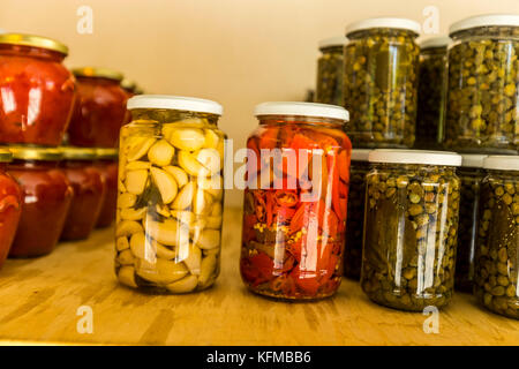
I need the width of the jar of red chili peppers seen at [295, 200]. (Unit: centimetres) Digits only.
7.6
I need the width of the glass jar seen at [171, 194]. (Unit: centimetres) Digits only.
7.7
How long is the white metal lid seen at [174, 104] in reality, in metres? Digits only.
0.071
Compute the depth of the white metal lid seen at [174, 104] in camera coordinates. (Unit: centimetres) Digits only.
59.6
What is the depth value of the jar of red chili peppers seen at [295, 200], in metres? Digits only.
0.592
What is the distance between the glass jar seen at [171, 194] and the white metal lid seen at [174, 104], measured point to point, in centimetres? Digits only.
6.7
